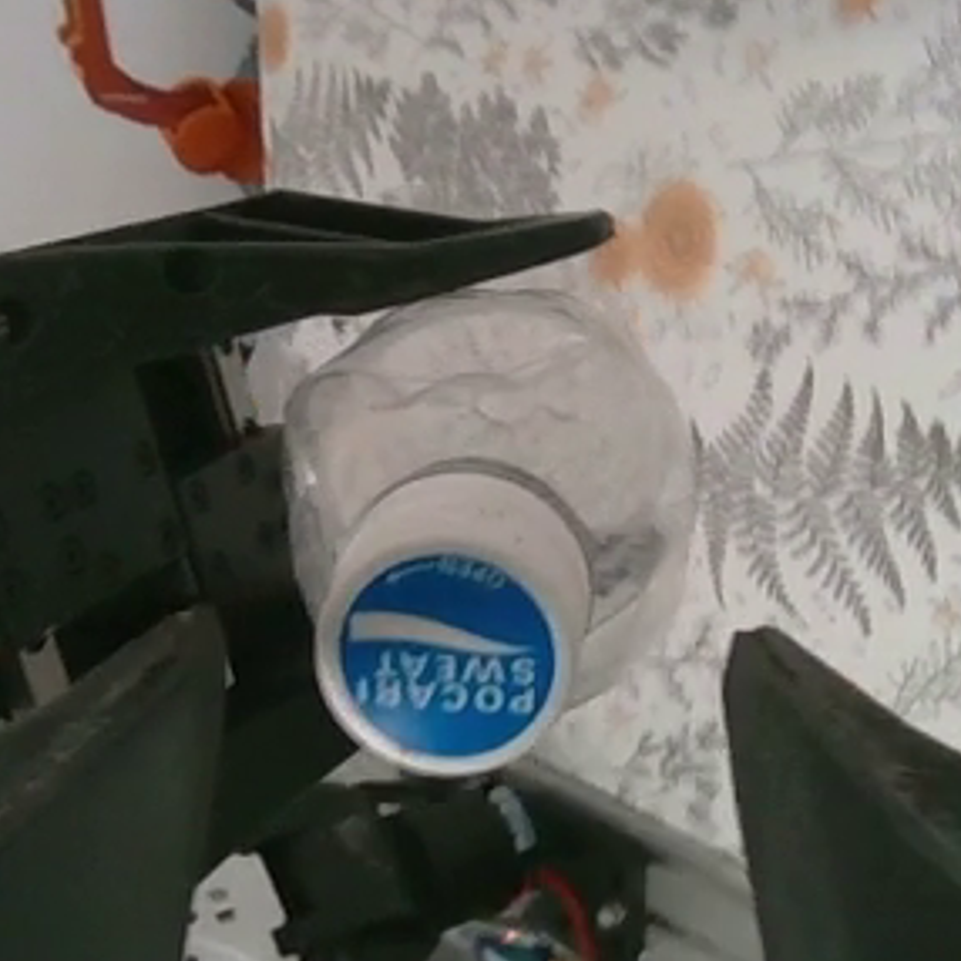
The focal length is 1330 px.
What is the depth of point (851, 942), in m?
0.10
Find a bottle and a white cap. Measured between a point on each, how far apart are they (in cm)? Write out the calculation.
Bottle: pixel (492, 488), depth: about 15.6 cm
White cap: pixel (455, 613), depth: about 14.2 cm
Gap across the image: about 1.4 cm
Depth gap = 15.6 - 14.2 = 1.4 cm
Straight-line distance = sqrt(gap across the image^2 + depth gap^2) = sqrt(1.4^2 + 1.4^2) = 2.0 cm
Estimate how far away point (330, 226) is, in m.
0.26
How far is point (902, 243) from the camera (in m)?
0.45
